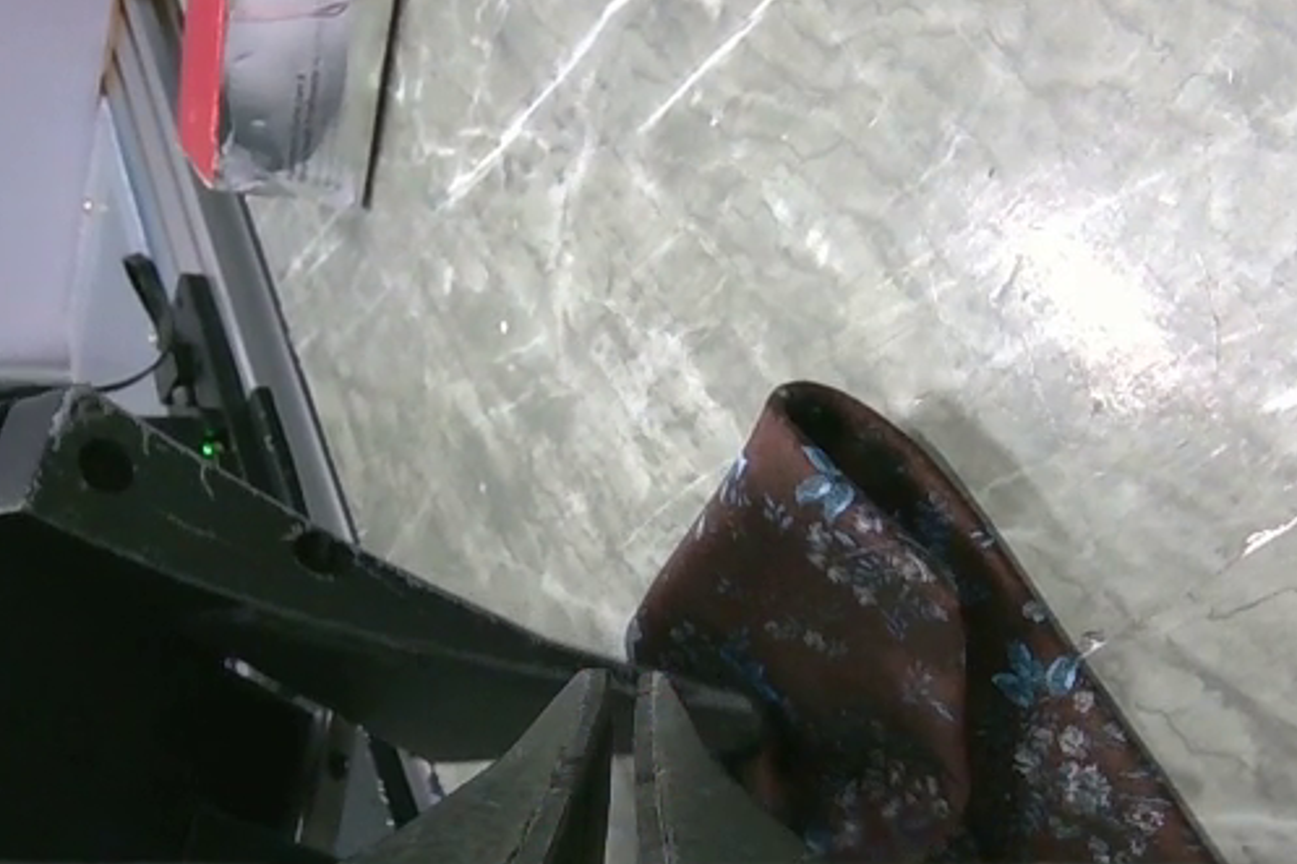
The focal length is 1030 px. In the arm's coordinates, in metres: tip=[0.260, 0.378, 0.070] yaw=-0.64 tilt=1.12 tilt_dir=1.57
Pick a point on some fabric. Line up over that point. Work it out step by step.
Fabric: at (841, 588)
Spot straight below the gripper: (784, 671)
Offset right in the picture: about 0.011 m
Offset up in the picture: about 0.015 m
Picture right, in the arm's axes = (cos(yaw), sin(yaw)) = (cos(-0.64), sin(-0.64)) = (0.802, -0.597)
Picture up, in the arm's axes = (-sin(yaw), cos(yaw)) = (0.597, 0.802)
Move = offset right * picture right + offset up * picture up = 0.011 * (0.802, -0.597) + 0.015 * (0.597, 0.802) = (0.018, 0.005) m
New position = tip + move = (0.260, 0.378) + (0.018, 0.005) = (0.278, 0.383) m
Length of the move = sqrt(0.018^2 + 0.005^2) = 0.019 m
Lined up to begin with (within 0.02 m)? 0.019 < 0.02, so yes
